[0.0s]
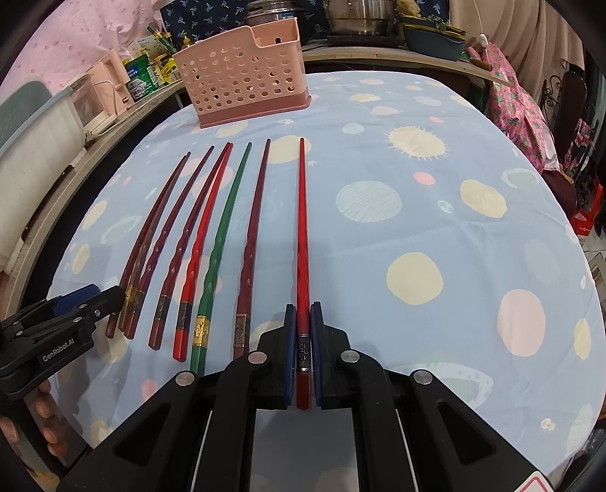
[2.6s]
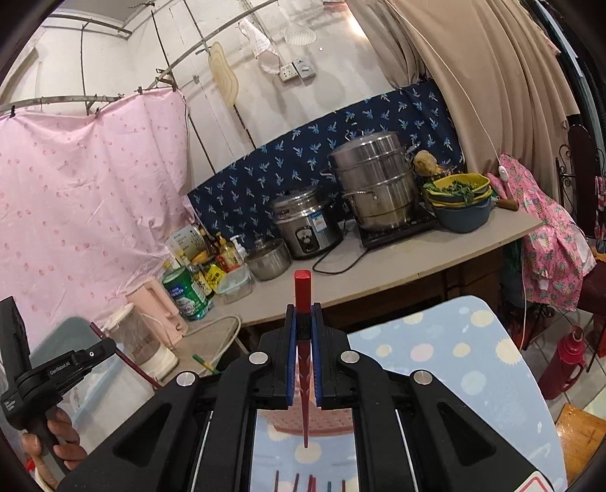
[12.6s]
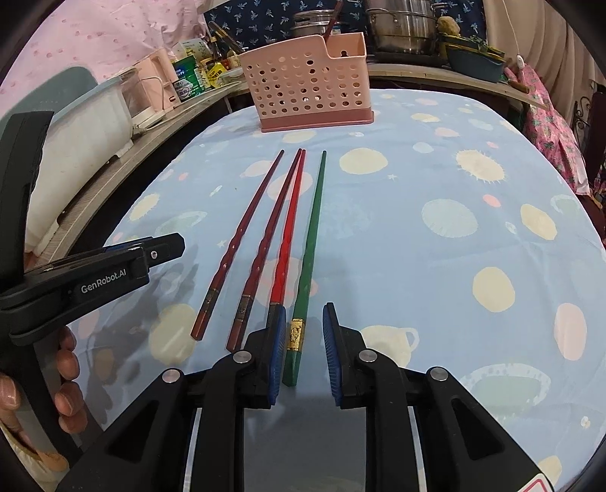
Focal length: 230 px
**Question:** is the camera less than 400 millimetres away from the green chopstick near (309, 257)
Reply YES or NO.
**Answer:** YES

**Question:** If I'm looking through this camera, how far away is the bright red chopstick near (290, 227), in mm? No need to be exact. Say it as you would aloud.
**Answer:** One hundred eighty-six millimetres

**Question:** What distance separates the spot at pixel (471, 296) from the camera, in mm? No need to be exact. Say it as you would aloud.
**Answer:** One hundred nineteen millimetres

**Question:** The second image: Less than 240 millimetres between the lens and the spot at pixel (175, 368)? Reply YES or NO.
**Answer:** NO

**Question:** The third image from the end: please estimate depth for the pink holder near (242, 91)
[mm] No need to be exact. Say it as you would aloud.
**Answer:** Two hundred sixty-six millimetres

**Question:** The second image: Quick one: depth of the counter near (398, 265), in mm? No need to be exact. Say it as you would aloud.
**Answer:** Six hundred fifty-two millimetres

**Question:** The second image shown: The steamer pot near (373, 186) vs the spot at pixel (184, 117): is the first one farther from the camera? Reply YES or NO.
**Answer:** NO

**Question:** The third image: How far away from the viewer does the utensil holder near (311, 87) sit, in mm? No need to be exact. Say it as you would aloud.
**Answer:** Two hundred seventy millimetres

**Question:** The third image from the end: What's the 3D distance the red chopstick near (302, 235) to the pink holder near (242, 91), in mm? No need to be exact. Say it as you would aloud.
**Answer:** Two hundred fifty-nine millimetres

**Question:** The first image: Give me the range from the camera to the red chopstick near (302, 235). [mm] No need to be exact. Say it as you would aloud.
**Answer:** One hundred fifty-seven millimetres

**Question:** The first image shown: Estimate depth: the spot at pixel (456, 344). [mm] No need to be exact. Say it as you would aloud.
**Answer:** One hundred one millimetres

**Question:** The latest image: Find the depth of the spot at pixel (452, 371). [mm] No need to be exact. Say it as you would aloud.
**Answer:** Ninety-seven millimetres

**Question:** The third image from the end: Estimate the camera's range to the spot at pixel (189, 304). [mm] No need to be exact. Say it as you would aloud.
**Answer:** One hundred forty-one millimetres

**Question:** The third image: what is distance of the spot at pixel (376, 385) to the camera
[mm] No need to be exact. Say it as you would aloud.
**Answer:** Sixty millimetres

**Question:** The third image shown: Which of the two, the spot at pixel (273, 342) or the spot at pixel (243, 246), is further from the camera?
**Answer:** The spot at pixel (243, 246)

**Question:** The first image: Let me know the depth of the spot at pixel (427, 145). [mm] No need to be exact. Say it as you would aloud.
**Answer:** One hundred ninety-eight millimetres

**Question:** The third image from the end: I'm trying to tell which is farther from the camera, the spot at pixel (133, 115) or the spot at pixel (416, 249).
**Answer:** The spot at pixel (133, 115)

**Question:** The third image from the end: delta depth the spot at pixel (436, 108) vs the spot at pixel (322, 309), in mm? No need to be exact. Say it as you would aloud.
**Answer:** One hundred twenty-three millimetres

